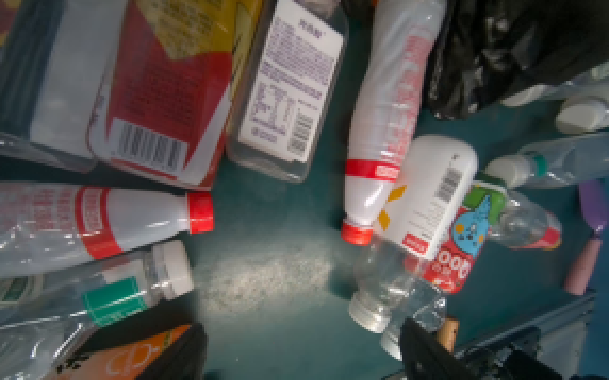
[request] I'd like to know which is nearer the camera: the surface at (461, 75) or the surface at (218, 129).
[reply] surface at (218, 129)
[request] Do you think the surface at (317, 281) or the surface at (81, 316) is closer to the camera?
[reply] surface at (81, 316)
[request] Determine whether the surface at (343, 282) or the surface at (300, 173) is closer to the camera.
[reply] surface at (300, 173)
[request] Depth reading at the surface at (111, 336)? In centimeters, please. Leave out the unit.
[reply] 17.9
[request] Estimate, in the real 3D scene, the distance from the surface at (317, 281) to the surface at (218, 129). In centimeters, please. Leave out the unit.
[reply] 17.9
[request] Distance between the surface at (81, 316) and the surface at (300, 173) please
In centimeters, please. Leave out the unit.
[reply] 16.4
